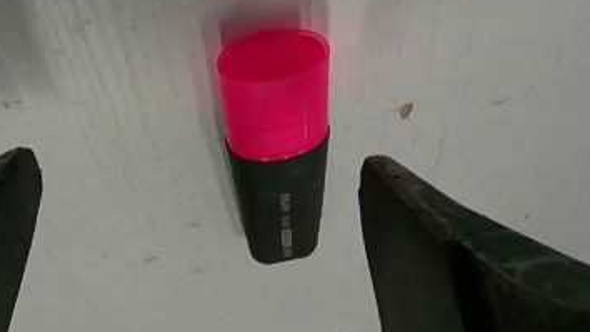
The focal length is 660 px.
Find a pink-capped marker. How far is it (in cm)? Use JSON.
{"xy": [274, 69], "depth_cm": 14.8}
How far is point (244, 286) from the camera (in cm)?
26.6
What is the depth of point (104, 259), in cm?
23.1
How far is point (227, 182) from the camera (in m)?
0.205
